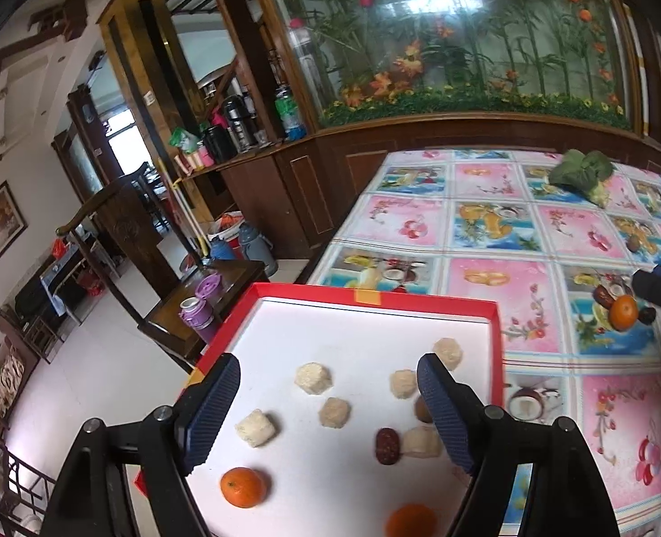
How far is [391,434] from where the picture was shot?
0.16 meters

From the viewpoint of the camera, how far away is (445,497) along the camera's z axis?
0.12m

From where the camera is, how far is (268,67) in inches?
47.33

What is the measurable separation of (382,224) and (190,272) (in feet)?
2.96

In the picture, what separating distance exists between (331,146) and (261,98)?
46.8cm

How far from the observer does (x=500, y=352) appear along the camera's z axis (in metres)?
0.17

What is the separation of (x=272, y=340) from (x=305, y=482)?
144mm

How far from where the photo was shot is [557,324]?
19.2 cm

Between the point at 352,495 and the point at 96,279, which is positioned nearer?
the point at 352,495

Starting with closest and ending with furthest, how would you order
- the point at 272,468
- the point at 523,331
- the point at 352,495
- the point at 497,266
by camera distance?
the point at 352,495 < the point at 272,468 < the point at 523,331 < the point at 497,266

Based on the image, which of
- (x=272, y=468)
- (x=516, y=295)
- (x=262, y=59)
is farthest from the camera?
(x=262, y=59)

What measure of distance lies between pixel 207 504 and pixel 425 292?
11.36 inches

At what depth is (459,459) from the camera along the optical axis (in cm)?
6.0

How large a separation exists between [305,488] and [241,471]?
4.7 centimetres

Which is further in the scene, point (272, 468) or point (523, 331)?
point (523, 331)

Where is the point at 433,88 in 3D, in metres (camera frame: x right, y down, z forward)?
(0.466, -0.827, 1.006)

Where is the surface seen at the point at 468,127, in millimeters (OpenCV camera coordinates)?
(596, -619, 981)

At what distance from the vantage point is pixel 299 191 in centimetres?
144.9

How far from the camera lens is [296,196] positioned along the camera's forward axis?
4.779 ft

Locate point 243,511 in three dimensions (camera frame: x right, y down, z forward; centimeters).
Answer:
(-6.5, 17.8, 13.8)

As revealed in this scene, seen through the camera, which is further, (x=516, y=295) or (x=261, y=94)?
(x=261, y=94)

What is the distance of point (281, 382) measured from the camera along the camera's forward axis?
226 mm

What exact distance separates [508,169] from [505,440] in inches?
20.79
